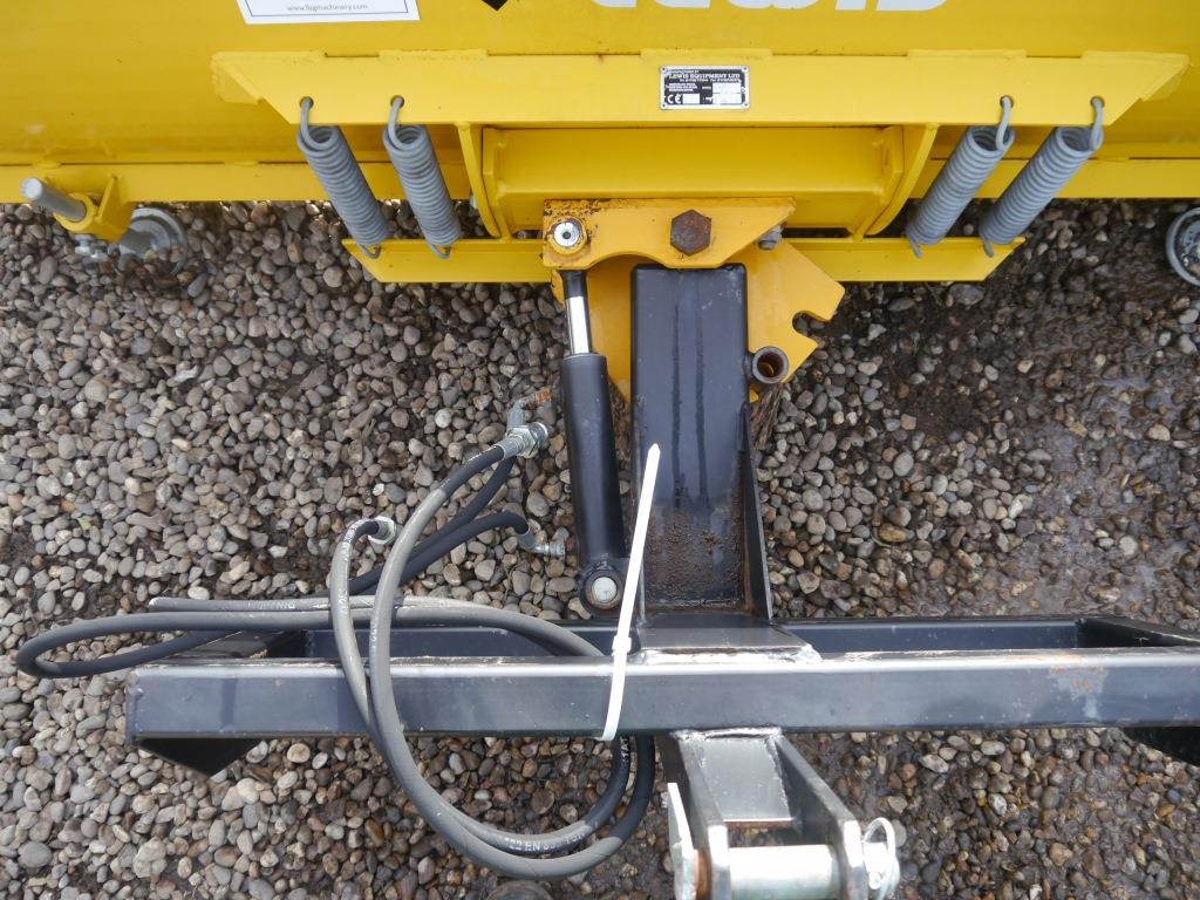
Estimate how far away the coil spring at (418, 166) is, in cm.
92.0
